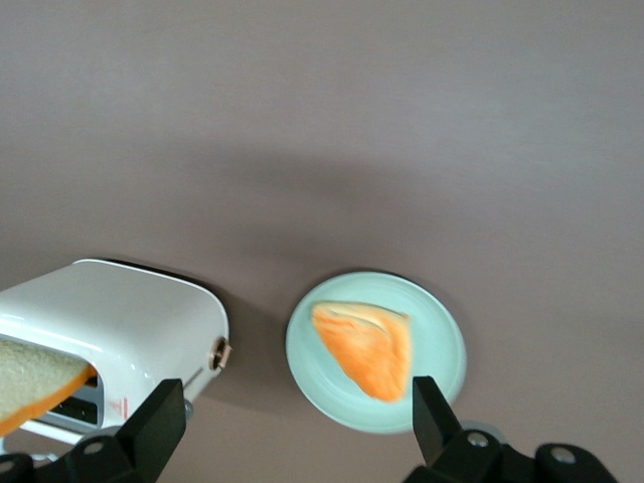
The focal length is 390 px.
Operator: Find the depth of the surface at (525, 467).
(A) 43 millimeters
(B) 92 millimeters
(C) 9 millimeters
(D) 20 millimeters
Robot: (B) 92 millimeters
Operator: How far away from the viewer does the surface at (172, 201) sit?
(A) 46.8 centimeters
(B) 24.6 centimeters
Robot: (A) 46.8 centimeters
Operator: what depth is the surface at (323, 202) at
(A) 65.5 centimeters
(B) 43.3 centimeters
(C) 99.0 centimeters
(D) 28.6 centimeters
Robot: (B) 43.3 centimeters
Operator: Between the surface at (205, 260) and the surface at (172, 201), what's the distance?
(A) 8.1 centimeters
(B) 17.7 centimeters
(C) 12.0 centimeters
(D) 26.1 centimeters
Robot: (A) 8.1 centimeters
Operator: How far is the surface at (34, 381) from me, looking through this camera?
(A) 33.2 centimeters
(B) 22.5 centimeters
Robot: (A) 33.2 centimeters
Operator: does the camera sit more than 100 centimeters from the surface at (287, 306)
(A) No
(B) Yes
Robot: (A) No
